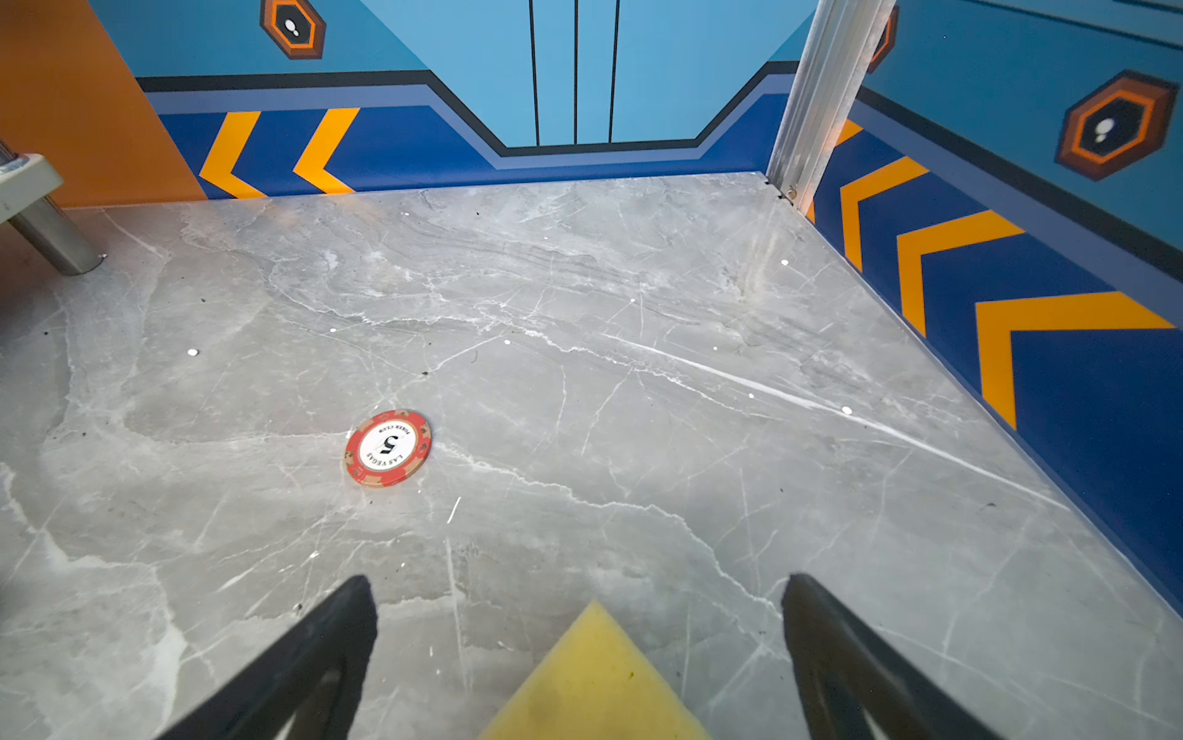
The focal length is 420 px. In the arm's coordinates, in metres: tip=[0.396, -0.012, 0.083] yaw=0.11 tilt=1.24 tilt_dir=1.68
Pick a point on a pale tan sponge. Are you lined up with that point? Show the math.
Pale tan sponge: pixel (596, 679)
Spot straight below the gripper: (572, 651)
Offset right in the picture ≈ 0.007 m
Offset up in the picture ≈ -0.008 m
Picture right, in the arm's axes = (cos(yaw), sin(yaw)) = (cos(0.11), sin(0.11)) = (0.994, 0.110)
Picture up, in the arm's axes = (-sin(yaw), cos(yaw)) = (-0.110, 0.994)
Move = offset right · picture right + offset up · picture up = 0.007 · (0.994, 0.110) + (-0.008) · (-0.110, 0.994) = (0.008, -0.007) m
New position = tip + move = (0.396, -0.012) + (0.008, -0.007) = (0.404, -0.019) m
Length of the move = √(0.008² + (-0.007)²) = 0.011 m
Lined up (within 0.02 m)? 0.011 < 0.02, so yes
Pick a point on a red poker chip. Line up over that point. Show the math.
Red poker chip: pixel (389, 448)
Spot straight below the gripper: (572, 651)
Offset right in the picture ≈ -0.089 m
Offset up in the picture ≈ 0.082 m
Picture right, in the arm's axes = (cos(yaw), sin(yaw)) = (cos(0.11), sin(0.11)) = (0.994, 0.110)
Picture up, in the arm's axes = (-sin(yaw), cos(yaw)) = (-0.110, 0.994)
Move = offset right · picture right + offset up · picture up = -0.089 · (0.994, 0.110) + 0.082 · (-0.110, 0.994) = (-0.097, 0.072) m
New position = tip + move = (0.396, -0.012) + (-0.097, 0.072) = (0.299, 0.060) m
Length of the move = √((-0.097)² + 0.072²) = 0.121 m
Lined up before moving (within 0.02 m)? 0.121 ≥ 0.02, so no
